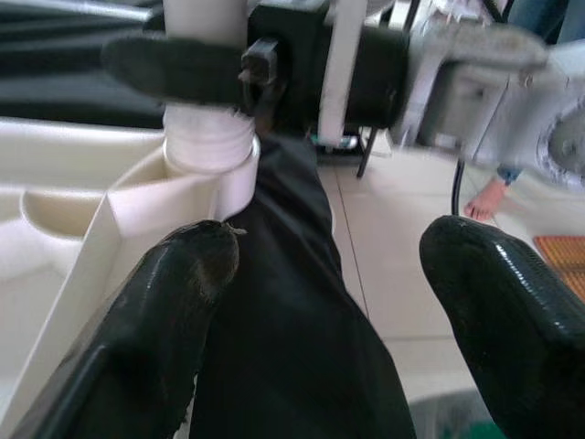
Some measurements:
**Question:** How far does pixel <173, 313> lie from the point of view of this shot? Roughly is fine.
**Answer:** 65 millimetres

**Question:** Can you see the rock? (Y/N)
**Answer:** N

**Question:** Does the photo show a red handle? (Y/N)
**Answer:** N

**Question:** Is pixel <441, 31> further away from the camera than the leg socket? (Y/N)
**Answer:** N

